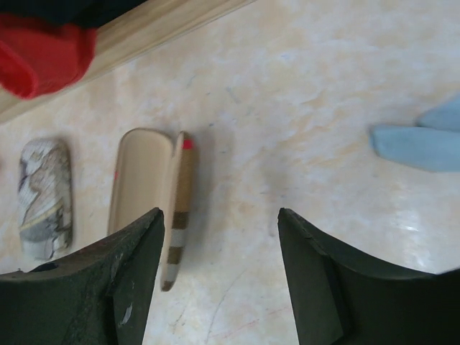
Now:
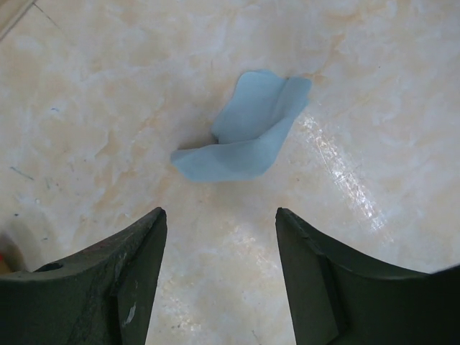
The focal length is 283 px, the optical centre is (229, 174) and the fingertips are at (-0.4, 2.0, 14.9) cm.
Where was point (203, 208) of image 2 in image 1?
[376, 181]
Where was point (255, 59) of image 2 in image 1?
out of view
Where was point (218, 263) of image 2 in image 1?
[365, 235]
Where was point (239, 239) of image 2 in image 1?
[397, 223]
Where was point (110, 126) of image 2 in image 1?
[326, 85]
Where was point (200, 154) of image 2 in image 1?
[398, 133]
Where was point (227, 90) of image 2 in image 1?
[450, 92]
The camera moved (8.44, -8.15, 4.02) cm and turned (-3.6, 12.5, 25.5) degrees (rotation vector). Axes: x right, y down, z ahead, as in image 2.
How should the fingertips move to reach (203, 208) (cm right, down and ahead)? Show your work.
In image 1: (376, 181)
Lens distortion: small
Without the rotation = (376, 181) rotated by (3.6, -12.5, -25.5) degrees = (293, 117)
Parallax in y = 117 − 208 = -91 px
Pixels from centre = 117 − 174 = -57 px
Depth = (focal length × move down − pixels from centre × move ahead) / parallax = (283 × (-8.15) − (-57) × 4.02) / (-91) = (-2306.45 − (-229.14)) / (-91) = -2077.31 / (-91) = 22.8 cm
Right of the camera = (x − centre x) × depth / focal length = (203 − 229) × 22.8 / 283 = -2.1 cm
Down from the camera = (y − centre y) × depth / focal length = (208 − 174) × 22.8 / 283 = 2.7 cm
From the fingertips = (right, down, depth) − fingertips = (-2.1, 2.7, 22.8) − (-0.4, 2.0, 14.9) = (-1.7, 0.7, 7.9) cm
Between the fingers? no
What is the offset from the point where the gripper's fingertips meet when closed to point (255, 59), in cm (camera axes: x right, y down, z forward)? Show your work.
In image 1: out of view, so can't triangulate
Depth by eye ≈ 21.6 cm
Right of the camera = (x − centre x) × depth / focal length = (255 − 229) × 21.6 / 283 = 2.0 cm
Down from the camera = (y − centre y) × depth / focal length = (59 − 174) × 21.6 / 283 = -8.8 cm
From the fingertips = (right, down, depth) − fingertips = (2.0, -8.8, 21.6) − (-0.4, 2.0, 14.9) = (2.4, -10.8, 6.7) cm
Between the fingers? no
